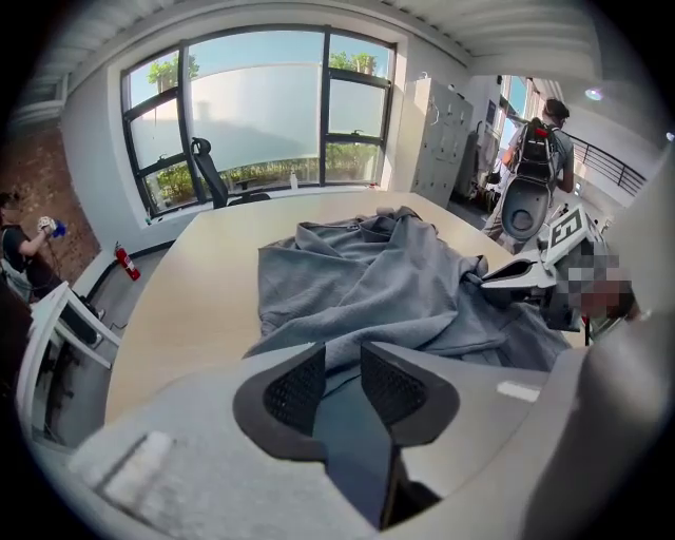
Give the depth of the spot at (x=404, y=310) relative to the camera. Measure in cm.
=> 20.7 cm
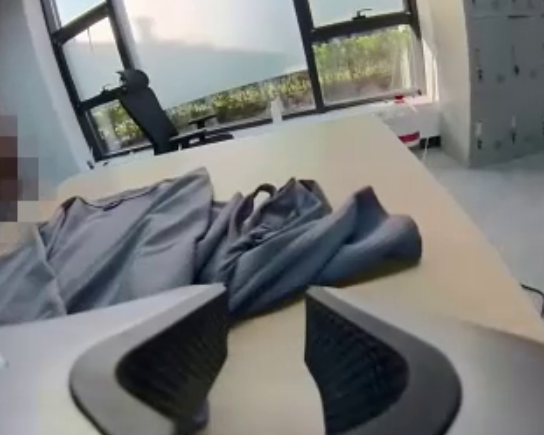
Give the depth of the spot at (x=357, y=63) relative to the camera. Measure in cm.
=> 186.1 cm
